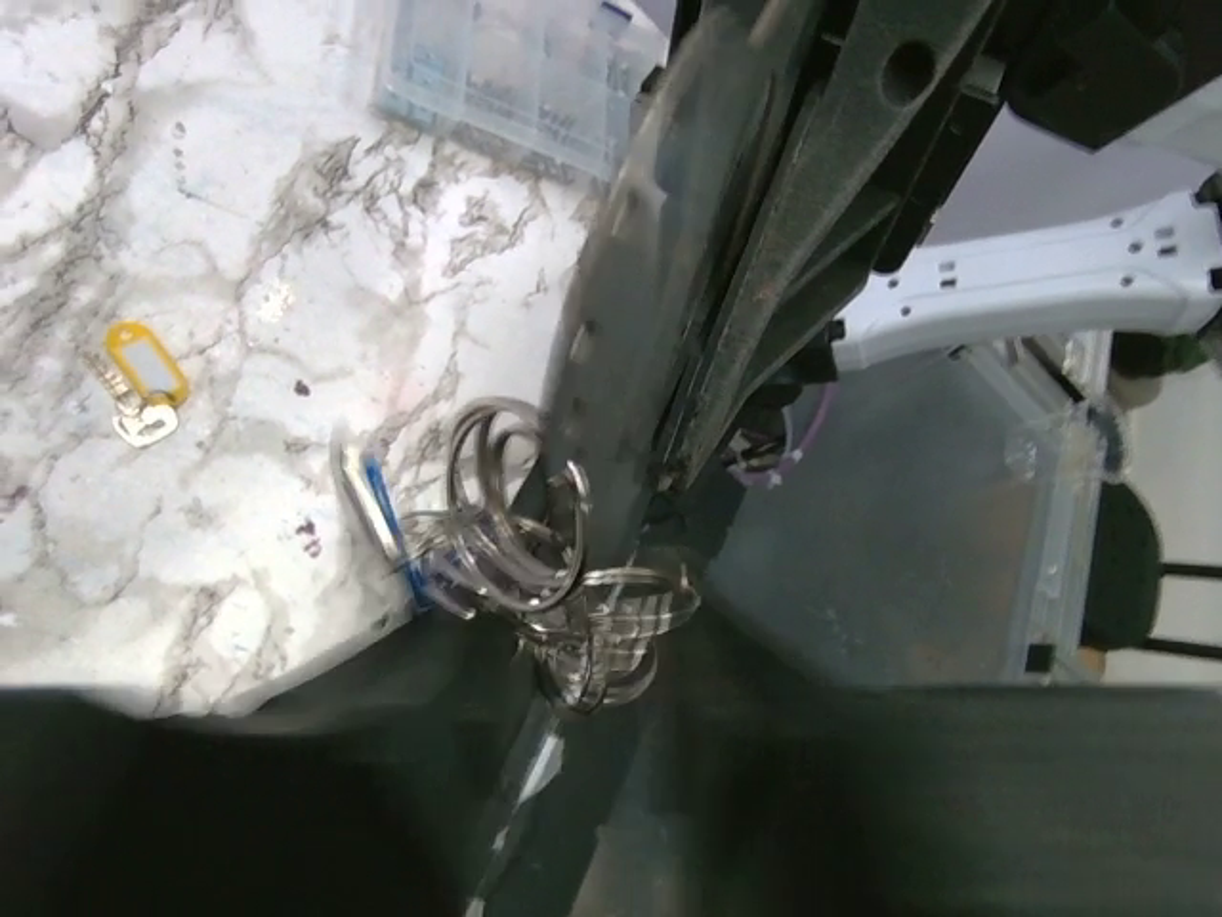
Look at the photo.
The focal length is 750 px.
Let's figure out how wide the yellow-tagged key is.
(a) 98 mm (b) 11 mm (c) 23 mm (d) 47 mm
(c) 23 mm
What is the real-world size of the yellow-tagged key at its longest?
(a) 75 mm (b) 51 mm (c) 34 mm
(b) 51 mm
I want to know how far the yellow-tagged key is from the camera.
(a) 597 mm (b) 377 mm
(b) 377 mm
